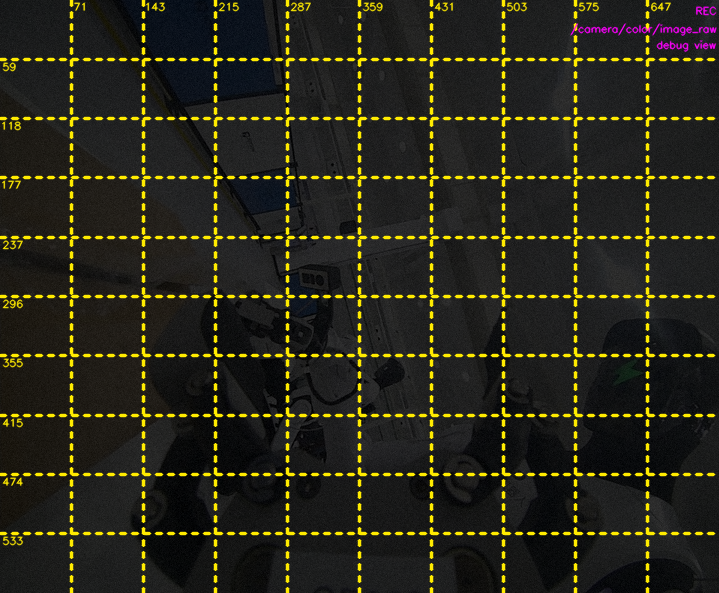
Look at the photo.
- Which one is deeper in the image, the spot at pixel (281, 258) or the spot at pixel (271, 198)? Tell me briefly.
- Looks like the spot at pixel (281, 258).
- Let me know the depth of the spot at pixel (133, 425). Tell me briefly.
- 0.20 m from the camera.
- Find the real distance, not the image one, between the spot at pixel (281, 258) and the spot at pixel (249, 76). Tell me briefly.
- Roughly 4.84 m.
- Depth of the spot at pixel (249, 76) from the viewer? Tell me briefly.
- I'd estimate 2.46 m.
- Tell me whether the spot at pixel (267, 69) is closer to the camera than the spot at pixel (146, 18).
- no
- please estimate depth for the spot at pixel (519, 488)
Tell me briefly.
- Estimated at 0.34 m.
